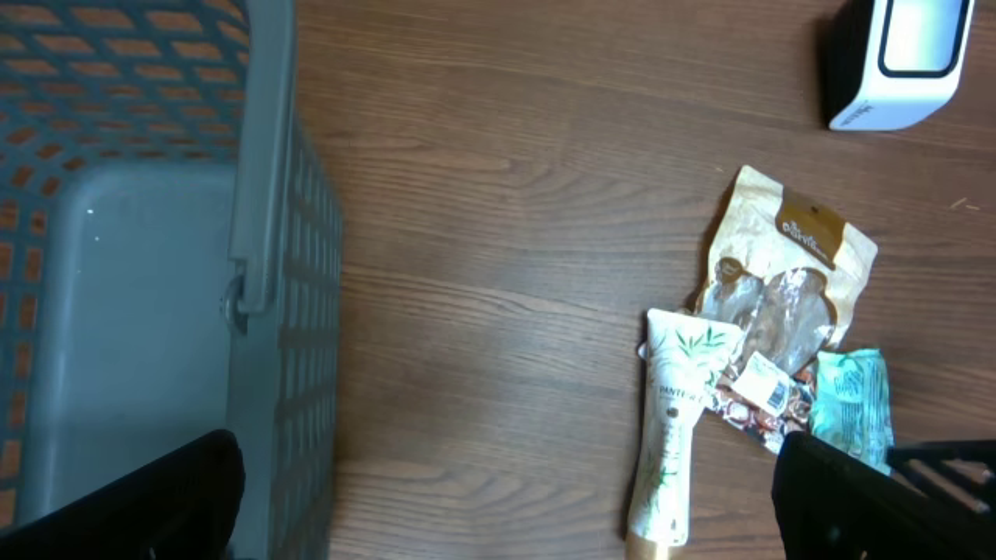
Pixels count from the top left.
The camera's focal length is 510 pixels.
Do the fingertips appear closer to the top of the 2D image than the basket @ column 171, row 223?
Nope.
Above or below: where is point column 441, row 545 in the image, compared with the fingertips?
In the image, point column 441, row 545 is below the fingertips.
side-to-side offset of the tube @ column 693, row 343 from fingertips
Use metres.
0.168 metres to the right to line up with the tube @ column 693, row 343.
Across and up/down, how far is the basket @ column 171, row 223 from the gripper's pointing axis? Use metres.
The sideways and vertical offset from the gripper's axis to the basket @ column 171, row 223 is 0.276 metres to the left and 0.070 metres down.
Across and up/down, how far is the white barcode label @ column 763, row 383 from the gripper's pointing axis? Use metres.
Aligning the claw with the white barcode label @ column 763, row 383 in the gripper frame takes 0.232 metres to the right and 0.206 metres down.
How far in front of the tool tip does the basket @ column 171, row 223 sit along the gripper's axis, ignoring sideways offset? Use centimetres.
It's 32.6 centimetres.
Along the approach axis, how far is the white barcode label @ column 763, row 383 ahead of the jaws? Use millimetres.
About 289 millimetres along the axis.
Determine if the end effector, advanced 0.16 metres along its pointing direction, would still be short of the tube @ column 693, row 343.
yep
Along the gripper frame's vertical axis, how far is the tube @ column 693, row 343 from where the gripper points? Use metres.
In the tool frame, the vertical correction needed to align with the tube @ column 693, row 343 is 0.172 metres down.
